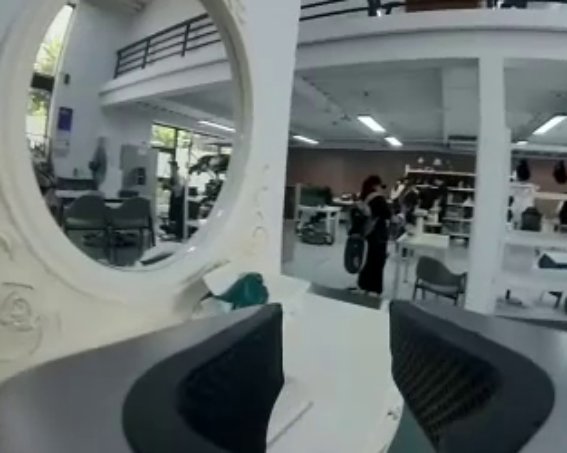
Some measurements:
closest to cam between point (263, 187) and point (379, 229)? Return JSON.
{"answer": "point (263, 187)"}
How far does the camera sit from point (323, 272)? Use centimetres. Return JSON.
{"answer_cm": 392}
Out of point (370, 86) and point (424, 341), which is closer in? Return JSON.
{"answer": "point (424, 341)"}
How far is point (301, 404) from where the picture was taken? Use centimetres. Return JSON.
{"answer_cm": 42}
